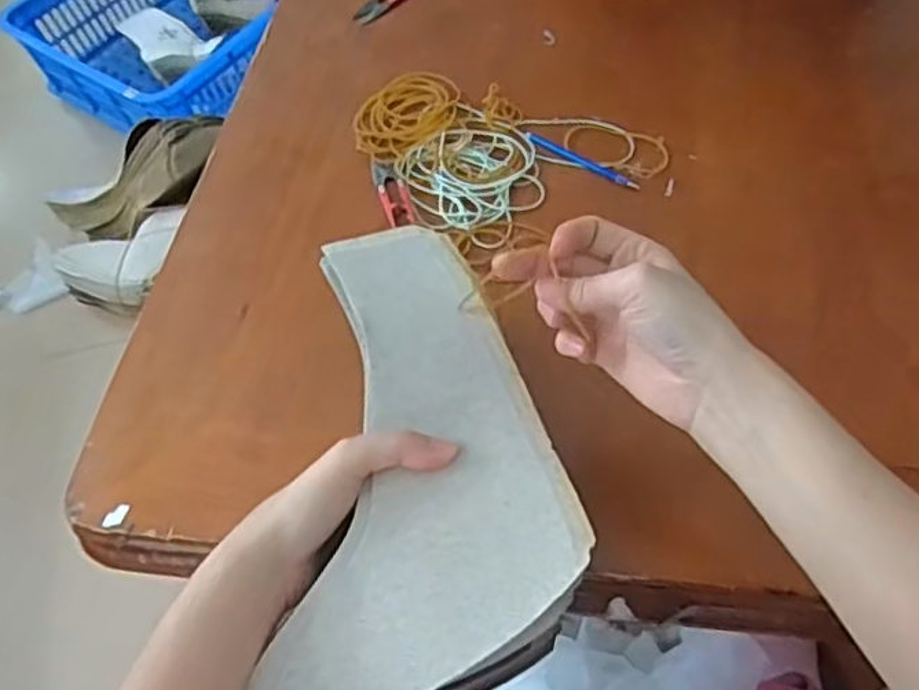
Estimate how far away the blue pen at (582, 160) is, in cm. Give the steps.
Edge pixels: (526, 136), (638, 188)
Actual span parallel to the image plane ≈ 9.9 cm
Span in the image = √((638 - 526)² + (188 - 136)²) = 123 px
Focal length ≈ 820 px
Depth = focal length × actual span / span in the image = 820 × 9.9 / 123 = 66.0 cm
